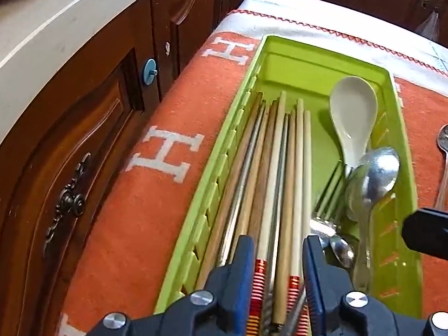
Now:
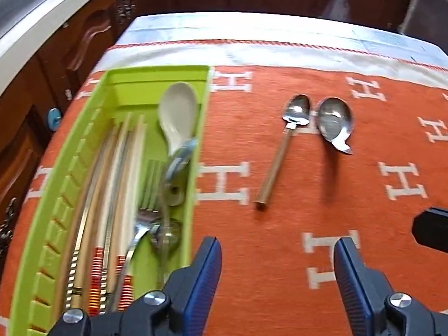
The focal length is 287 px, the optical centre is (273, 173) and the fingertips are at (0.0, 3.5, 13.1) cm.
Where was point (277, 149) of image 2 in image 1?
[440, 178]
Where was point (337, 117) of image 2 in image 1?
out of view
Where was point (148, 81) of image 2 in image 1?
[311, 63]
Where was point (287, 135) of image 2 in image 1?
out of view
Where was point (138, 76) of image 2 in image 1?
[301, 53]
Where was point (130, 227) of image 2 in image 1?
[303, 238]
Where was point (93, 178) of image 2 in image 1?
[245, 162]
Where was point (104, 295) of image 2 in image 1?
[269, 326]
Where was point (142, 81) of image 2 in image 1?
[304, 60]
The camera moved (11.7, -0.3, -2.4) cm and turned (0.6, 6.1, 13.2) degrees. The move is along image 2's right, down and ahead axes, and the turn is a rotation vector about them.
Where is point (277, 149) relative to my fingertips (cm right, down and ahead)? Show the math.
Match in image 1: (440, 178)
Lens distortion: too large to triangulate
Estimated depth: about 25.7 cm
Right of the camera = (x - centre x) * depth / focal length = (277 - 273) * 25.7 / 287 = 0.4 cm
Down from the camera = (y - centre y) * depth / focal length = (149 - 173) * 25.7 / 287 = -2.1 cm
Offset = (right, down, depth) - fingertips = (0.4, -2.1, 25.7) - (0.0, 3.5, 13.1) = (0.4, -5.6, 12.6) cm
Between the fingers? no
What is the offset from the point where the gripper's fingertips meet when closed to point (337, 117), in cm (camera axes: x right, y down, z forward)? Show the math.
Match in image 1: out of view, so can't triangulate
Estimated depth: about 29.9 cm
Right of the camera: about 6.9 cm
Down from the camera: about -6.0 cm
Offset = (right, down, depth) - fingertips = (6.9, -6.0, 29.9) - (0.0, 3.5, 13.1) = (6.9, -9.5, 16.8) cm
Between the fingers? no
